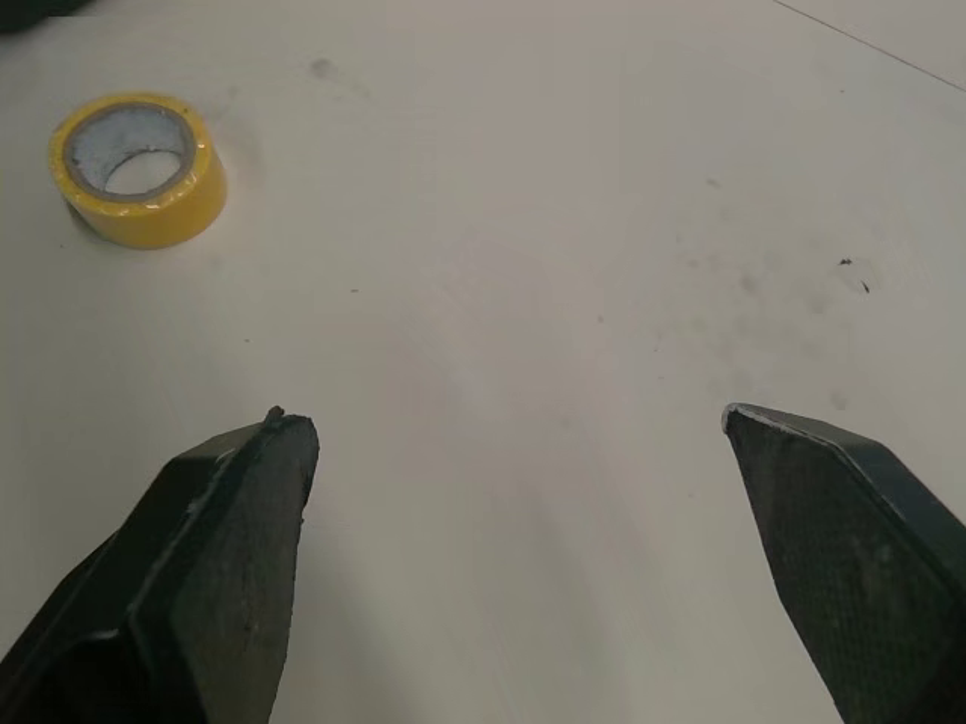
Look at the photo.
What's the actual width across the yellow tape roll located at 112,128? Report lengths in centimeters. Return JSON. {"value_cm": 4.3}
Depth reading at the yellow tape roll located at 112,128? Report lengths in centimeters. Return JSON. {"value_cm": 18.9}
